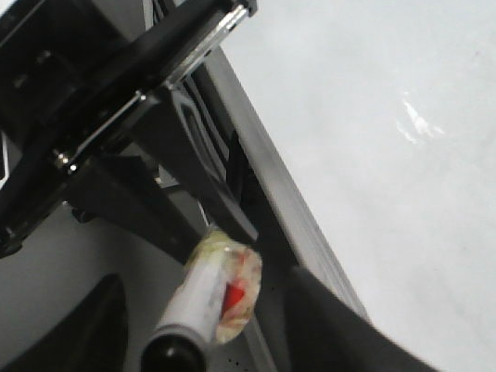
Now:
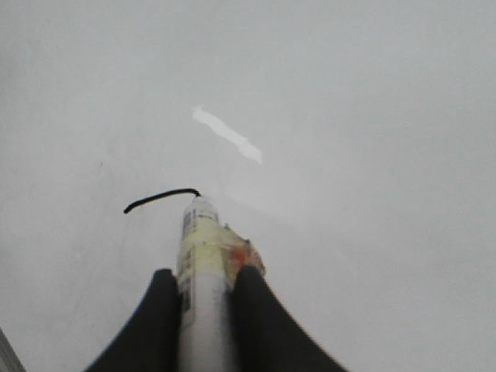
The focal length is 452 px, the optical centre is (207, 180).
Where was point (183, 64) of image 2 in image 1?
out of view
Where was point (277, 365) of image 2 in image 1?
on the gripper
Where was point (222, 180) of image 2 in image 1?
out of view
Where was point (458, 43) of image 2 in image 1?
out of view
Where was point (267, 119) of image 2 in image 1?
out of view
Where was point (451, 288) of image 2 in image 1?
out of view
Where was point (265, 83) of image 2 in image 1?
out of view
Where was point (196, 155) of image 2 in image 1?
out of view
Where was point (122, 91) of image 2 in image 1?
out of view
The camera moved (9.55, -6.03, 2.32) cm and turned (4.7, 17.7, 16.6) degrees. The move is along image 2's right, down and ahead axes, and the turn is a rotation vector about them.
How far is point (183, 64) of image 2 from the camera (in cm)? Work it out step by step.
Match in image 1: out of view, so can't triangulate
Depth ~ 22.0 cm
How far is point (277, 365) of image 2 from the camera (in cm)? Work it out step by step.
Match in image 1: it moves with the camera, so can't triangulate
Depth ~ 7.2 cm
